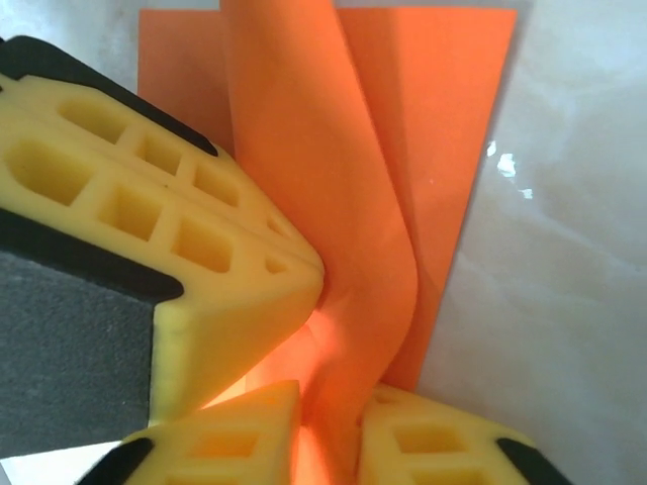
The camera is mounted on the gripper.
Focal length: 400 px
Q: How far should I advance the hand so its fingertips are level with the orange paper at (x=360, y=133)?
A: 6 millimeters
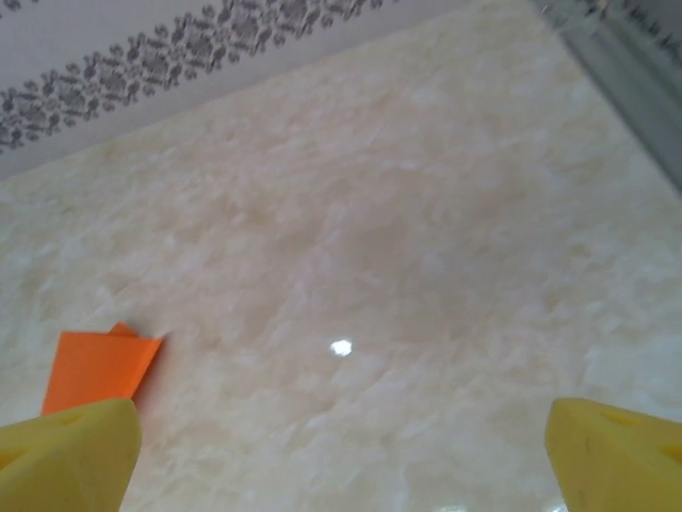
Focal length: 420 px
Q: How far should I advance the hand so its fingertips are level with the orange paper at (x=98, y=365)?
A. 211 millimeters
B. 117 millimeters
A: A
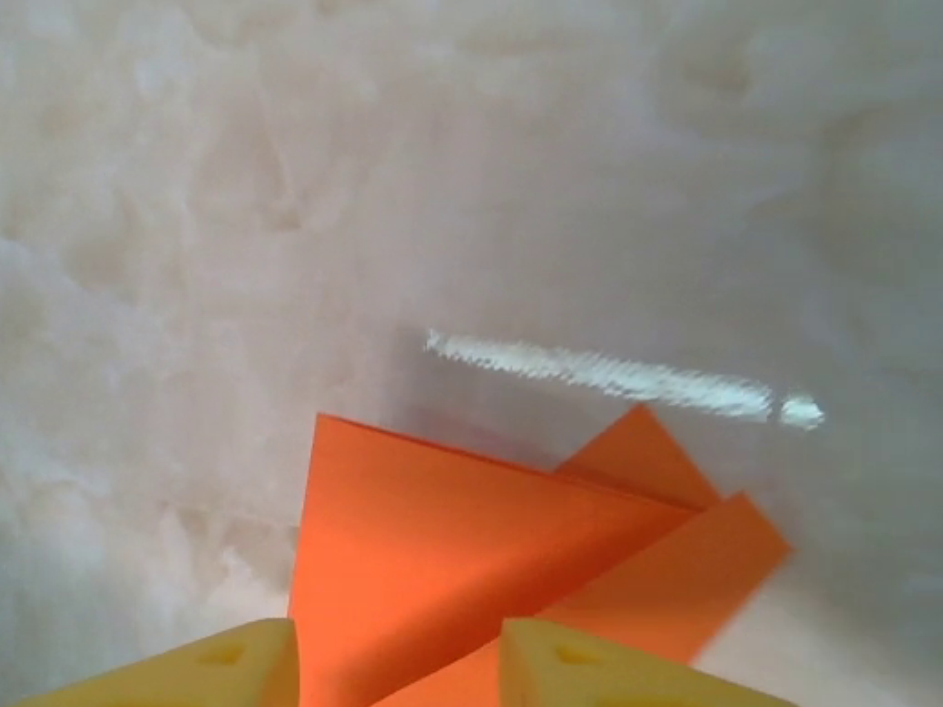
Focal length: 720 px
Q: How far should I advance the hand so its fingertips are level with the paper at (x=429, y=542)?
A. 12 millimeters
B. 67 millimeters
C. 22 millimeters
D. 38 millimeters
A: D
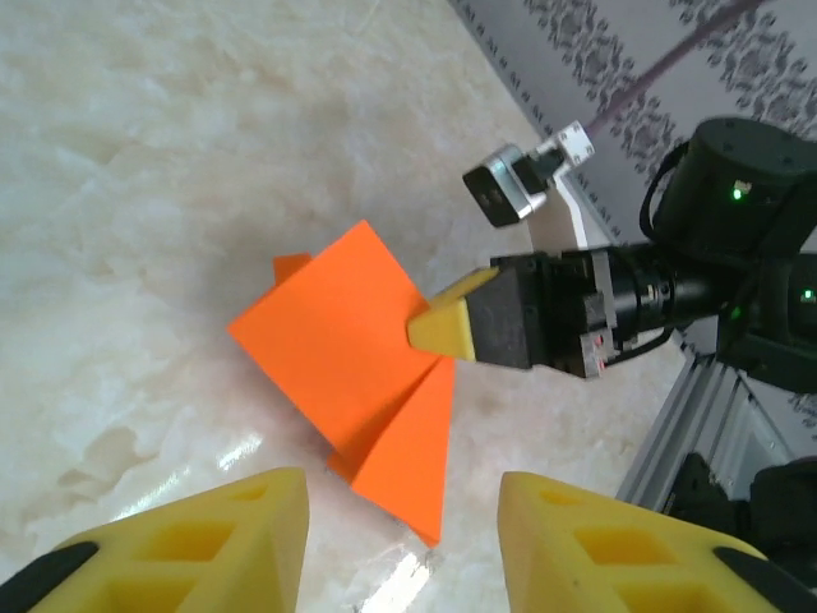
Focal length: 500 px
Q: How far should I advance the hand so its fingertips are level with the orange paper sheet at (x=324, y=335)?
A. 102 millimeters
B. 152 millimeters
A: B
